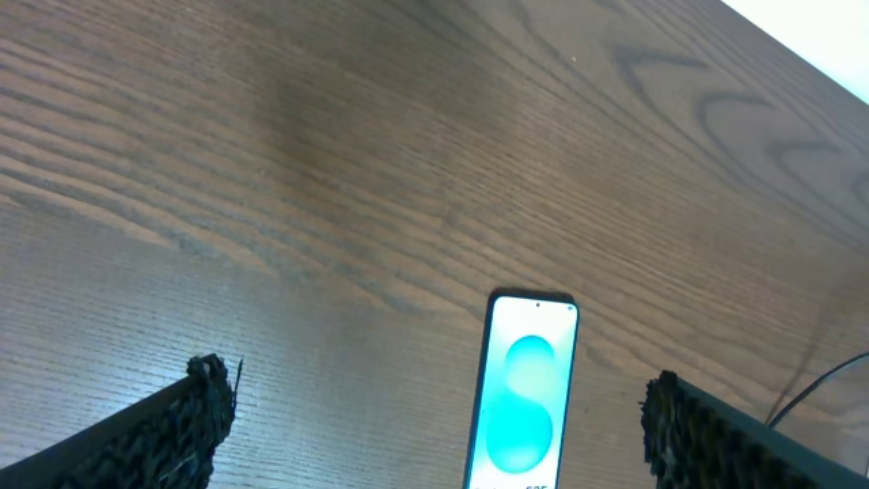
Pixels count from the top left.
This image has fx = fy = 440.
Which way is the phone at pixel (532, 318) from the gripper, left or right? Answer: Confirmed: right.
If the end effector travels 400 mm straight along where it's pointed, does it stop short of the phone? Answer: No
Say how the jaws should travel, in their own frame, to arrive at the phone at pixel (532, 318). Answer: It's 70 mm right, 119 mm down and 197 mm forward.
